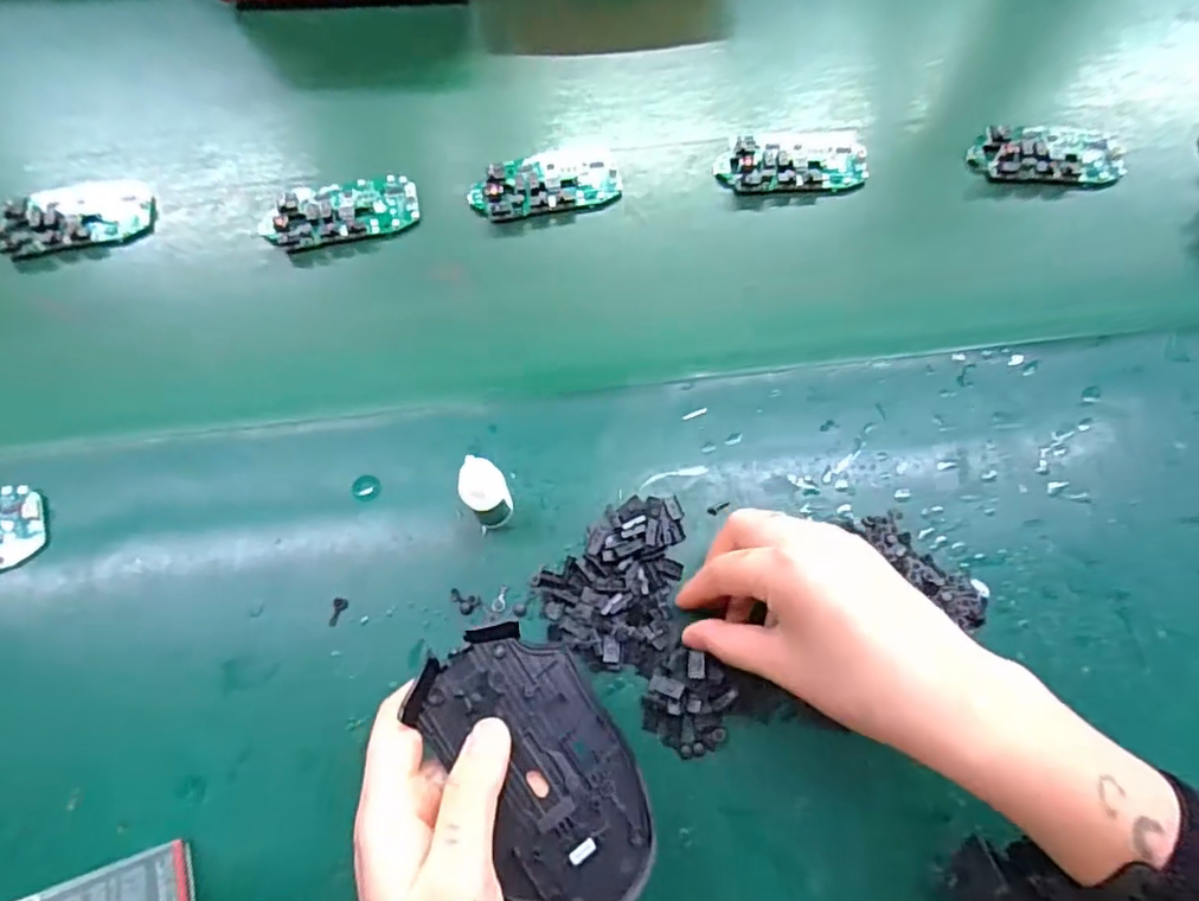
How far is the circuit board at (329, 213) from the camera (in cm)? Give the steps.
Edge pixels: (257, 228), (418, 199)
Physical size ≈ 10.5 cm
Size in pixels = sqrt((418 - 257)^2 + (228 - 199)^2) = 164 px
Focal length ≈ 680 px
Distance = focal length * physical size / size in pixels = 680 * 10.5 / 164 = 43.5 cm
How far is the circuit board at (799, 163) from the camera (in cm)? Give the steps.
Edge pixels: (712, 165), (867, 162)
Physical size ≈ 10.3 cm
Size in pixels = sqrt((867 - 712)^2 + (165 - 162)^2) = 155 px
Distance = focal length * physical size / size in pixels = 680 * 10.3 / 155 = 45.2 cm
